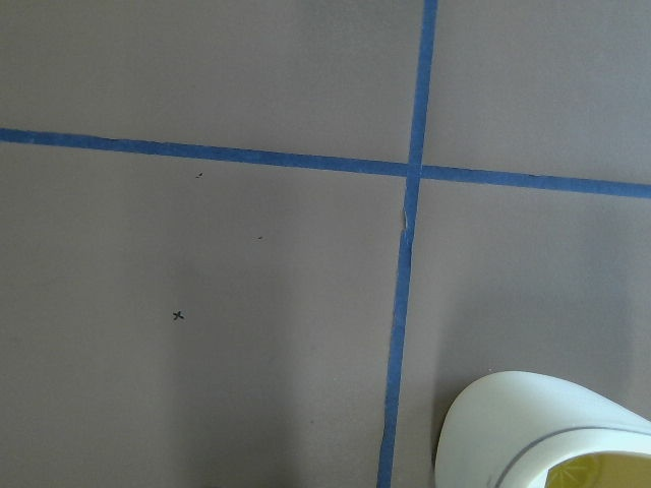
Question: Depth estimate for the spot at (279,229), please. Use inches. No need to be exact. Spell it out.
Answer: fourteen inches

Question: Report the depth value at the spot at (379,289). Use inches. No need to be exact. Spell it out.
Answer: fourteen inches

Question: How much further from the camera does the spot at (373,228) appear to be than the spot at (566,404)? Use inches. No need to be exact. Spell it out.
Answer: three inches

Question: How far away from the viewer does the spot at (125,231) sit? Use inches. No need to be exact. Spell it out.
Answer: fourteen inches

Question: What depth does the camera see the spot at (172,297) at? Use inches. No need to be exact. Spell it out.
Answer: fourteen inches

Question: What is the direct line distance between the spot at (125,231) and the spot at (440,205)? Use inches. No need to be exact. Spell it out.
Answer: nine inches

